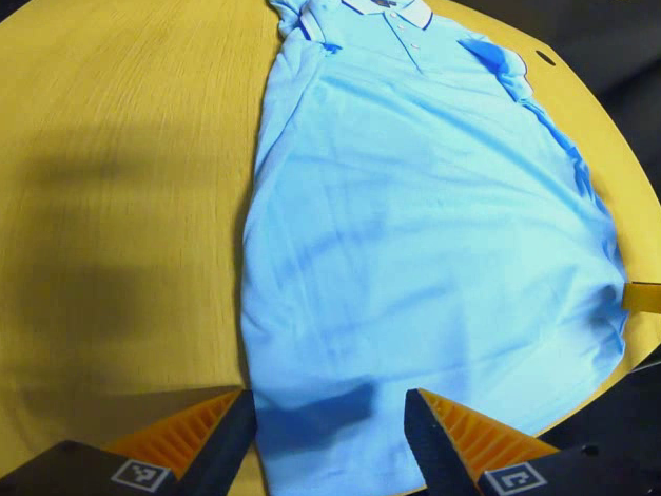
distance camera the yellow wooden table located at (83,175) Approximately 6.2 inches.
what depth is the light blue polo shirt located at (422,220) at Approximately 8.0 inches.
Which is more close to camera, the surface at (241,163) or the surface at (328,421)? The surface at (328,421).
how far is it the yellow wooden table located at (83,175) to the surface at (241,163) Approximately 3.9 inches.
Along the viewing direction, how far away is the surface at (206,235)? Approximately 6.5 inches.
How far back is the surface at (491,74) relative to the surface at (326,364), as seen by the camera? Approximately 7.0 inches.
What distance is the surface at (504,211) from the camera at? Approximately 9.1 inches.
